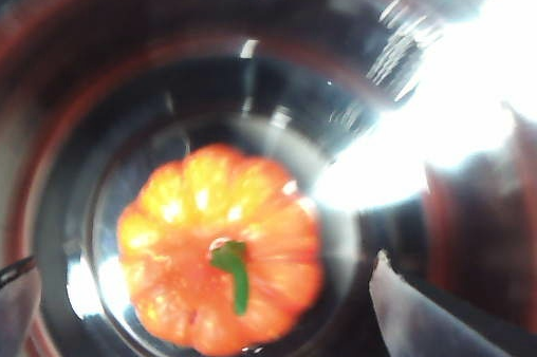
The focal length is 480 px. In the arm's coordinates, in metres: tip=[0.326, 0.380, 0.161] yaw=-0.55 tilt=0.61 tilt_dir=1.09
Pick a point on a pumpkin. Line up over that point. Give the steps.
Pumpkin: at (217, 249)
Spot straight below the gripper: (210, 274)
Error right in the picture ≈ 0.003 m
Error up in the picture ≈ 0.007 m
Picture right, in the arm's axes = (cos(yaw), sin(yaw)) = (cos(-0.55), sin(-0.55)) = (0.853, -0.523)
Picture up, in the arm's axes = (-sin(yaw), cos(yaw)) = (0.523, 0.853)
Move = error right × picture right + error up × picture up = 0.003 × (0.853, -0.523) + 0.007 × (0.523, 0.853) = (0.006, 0.004) m
New position = tip + move = (0.326, 0.380) + (0.006, 0.004) = (0.332, 0.384) m
Length of the move = √(0.006² + 0.004²) = 0.007 m
Lined up already (within 0.02 m)? 0.007 < 0.02, so yes
